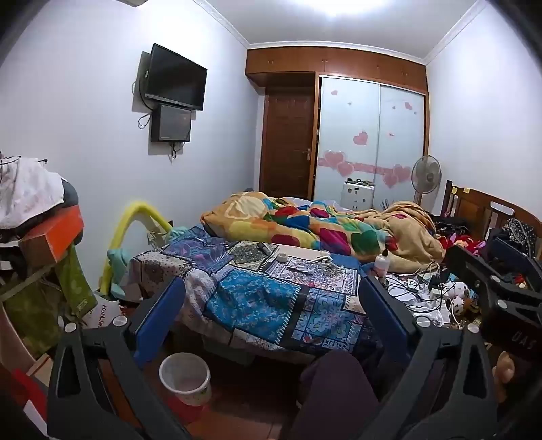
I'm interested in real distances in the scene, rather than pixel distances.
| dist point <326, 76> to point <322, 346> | 2.82 m. |
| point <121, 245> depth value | 1.13 m. |
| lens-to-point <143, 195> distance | 1.30 m. |
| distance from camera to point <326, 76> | 2.17 m. |
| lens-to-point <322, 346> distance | 0.51 m. |
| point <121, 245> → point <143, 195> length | 0.40 m. |
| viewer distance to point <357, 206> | 2.17 m. |
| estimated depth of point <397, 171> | 2.28 m. |
